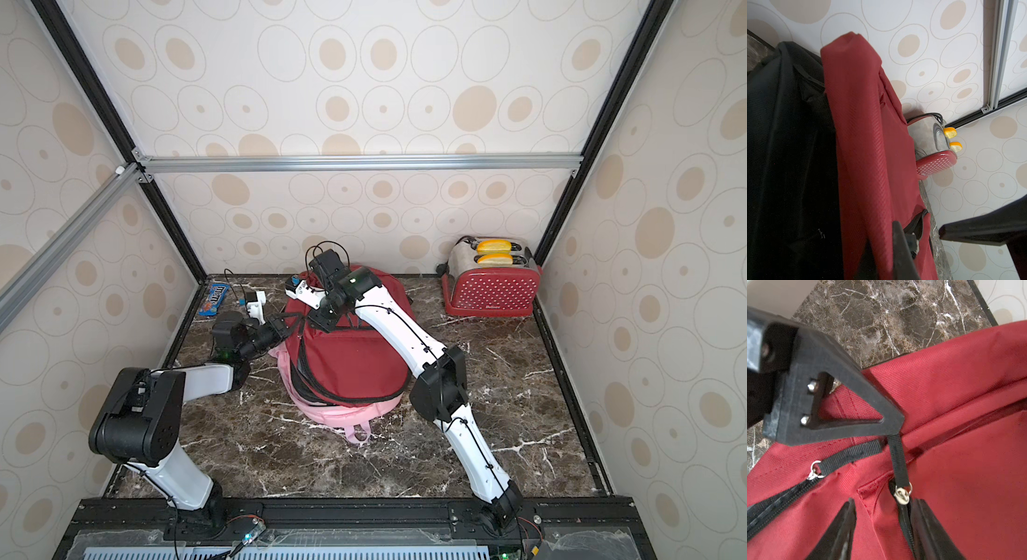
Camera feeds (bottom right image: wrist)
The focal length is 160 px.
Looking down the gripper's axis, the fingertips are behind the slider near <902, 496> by 1.8 cm.
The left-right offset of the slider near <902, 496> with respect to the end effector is 1.3 cm to the right.
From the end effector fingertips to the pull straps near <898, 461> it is 3.3 cm.
